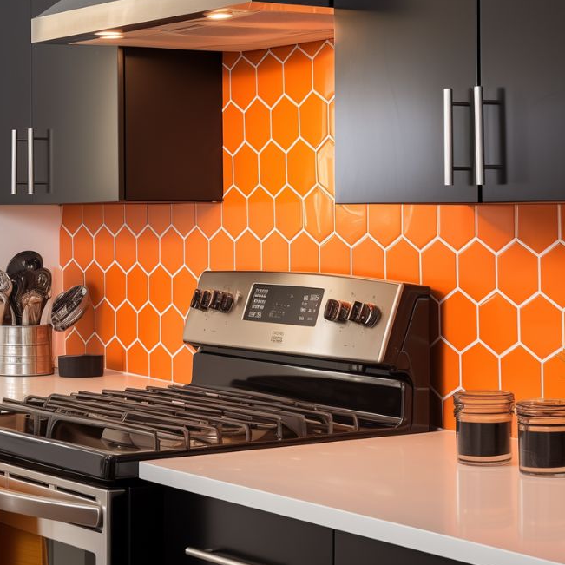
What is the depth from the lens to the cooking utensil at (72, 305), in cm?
386.5
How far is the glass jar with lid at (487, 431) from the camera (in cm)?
247.9
